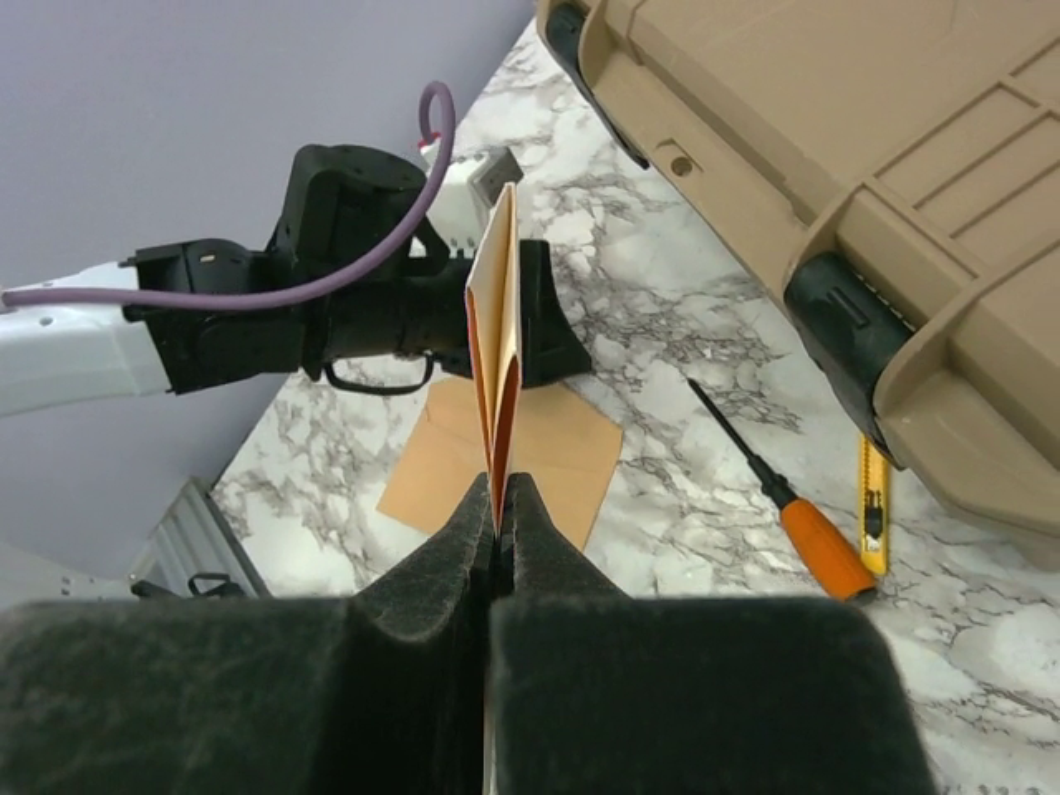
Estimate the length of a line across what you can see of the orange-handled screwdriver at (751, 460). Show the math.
True size: about 18.7 cm
Opposite edges: (687, 380), (865, 602)
Size in the image = sqrt((865 - 687)^2 + (602 - 380)^2) = 285 px
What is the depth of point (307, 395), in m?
0.737
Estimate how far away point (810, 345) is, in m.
0.251
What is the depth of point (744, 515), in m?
0.413
